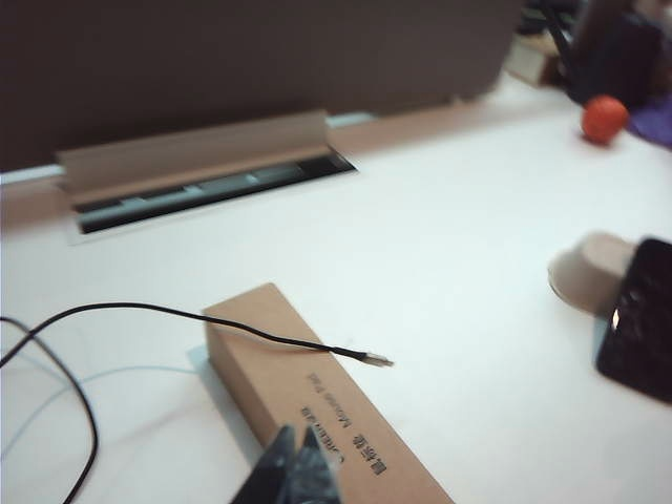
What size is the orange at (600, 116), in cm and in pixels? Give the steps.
Physical span ≈ 7.7 cm
Edges: (586, 102), (617, 133)
Apparent span = sqrt((617 - 586)^2 + (133 - 102)^2) = 44 px
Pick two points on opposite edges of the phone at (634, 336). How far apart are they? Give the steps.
Physical span ≈ 13.8 cm
Edges: (634, 255), (634, 387)
Apparent span = 387 - 255 = 132 px
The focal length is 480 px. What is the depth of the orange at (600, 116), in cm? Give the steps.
Depth = focal length * physical span / apparent span = 480 * 7.7 / 44 = 84.0 cm
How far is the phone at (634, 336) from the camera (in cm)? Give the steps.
Depth = focal length * physical span / apparent span = 480 * 13.8 / 132 = 50.2 cm
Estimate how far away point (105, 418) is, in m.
0.380
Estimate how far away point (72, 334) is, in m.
0.439
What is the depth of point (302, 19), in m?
0.653
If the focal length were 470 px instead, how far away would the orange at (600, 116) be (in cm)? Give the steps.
Depth = focal length * physical span / apparent span = 470 * 7.7 / 44 = 82.2 cm
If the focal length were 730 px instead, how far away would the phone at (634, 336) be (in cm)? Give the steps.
Depth = focal length * physical span / apparent span = 730 * 13.8 / 132 = 76.3 cm
